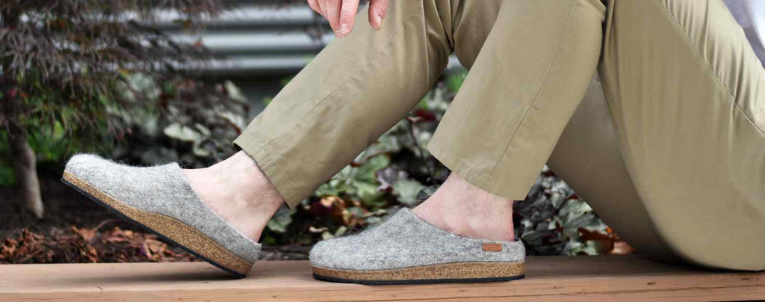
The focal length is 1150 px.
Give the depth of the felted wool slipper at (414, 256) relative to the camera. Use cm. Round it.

153 cm or so.

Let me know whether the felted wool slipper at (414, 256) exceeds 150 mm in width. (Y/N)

N

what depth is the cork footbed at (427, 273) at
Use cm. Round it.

Roughly 154 cm from the viewpoint.

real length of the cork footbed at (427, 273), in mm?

About 280 mm.

